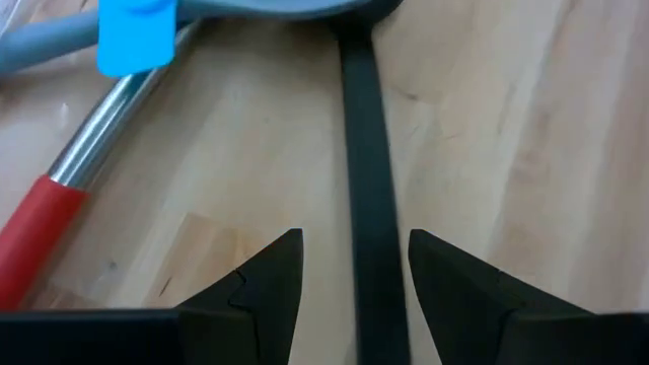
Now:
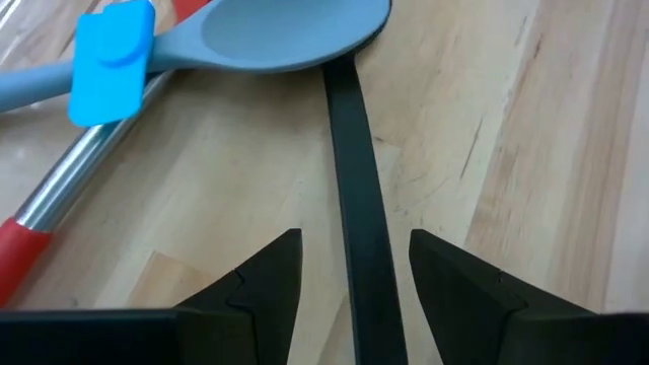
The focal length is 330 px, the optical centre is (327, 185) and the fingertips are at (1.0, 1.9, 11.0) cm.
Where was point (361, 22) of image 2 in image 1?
out of view
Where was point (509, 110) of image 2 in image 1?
[544, 64]
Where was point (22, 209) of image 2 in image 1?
[55, 165]
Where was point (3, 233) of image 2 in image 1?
[36, 191]
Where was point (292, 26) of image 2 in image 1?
out of view
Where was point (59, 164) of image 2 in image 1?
[89, 119]
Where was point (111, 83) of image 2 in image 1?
[140, 34]
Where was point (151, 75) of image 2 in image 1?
[181, 25]
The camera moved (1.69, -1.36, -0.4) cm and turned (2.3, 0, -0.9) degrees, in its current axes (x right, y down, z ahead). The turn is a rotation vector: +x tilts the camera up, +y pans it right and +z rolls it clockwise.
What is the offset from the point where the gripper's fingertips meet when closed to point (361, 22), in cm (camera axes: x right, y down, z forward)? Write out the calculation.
Match in image 1: out of view, so can't triangulate
Depth by eye ≈ 14.8 cm
Right of the camera = (x - centre x) · depth / focal length = (361 - 327) · 14.8 / 330 = 1.5 cm
Down from the camera = (y - centre y) · depth / focal length = (22 - 185) · 14.8 / 330 = -7.3 cm
Offset = (right, down, depth) - fingertips = (1.5, -7.3, 14.8) - (1.0, 1.9, 11.0) = (0.5, -9.2, 3.8) cm
Between the fingers? no
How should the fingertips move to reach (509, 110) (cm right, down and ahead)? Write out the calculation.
Match in image 1: (544, 64)
Lens distortion: small
With the camera's turn undone = (544, 64) rotated by (-2.3, 0, 0.9) degrees = (543, 82)
Shift in x = 543 - 509 = 34 px
Pixels from centre = 543 - 327 = 216 px
Depth = (focal length · move right - pixels from centre · move ahead) / shift = (330 · 1.69 - 216 · (-0.4)) / 34 = (557.7 - (-86.4)) / 34 = 644.1 / 34 = 18.9 cm
Right of the camera ≈ 10.6 cm
Down from the camera ≈ -4.4 cm
Offset = (right, down, depth) - fingertips = (10.6, -4.4, 18.9) - (1.0, 1.9, 11.0) = (9.6, -6.3, 7.9) cm
Between the fingers? no
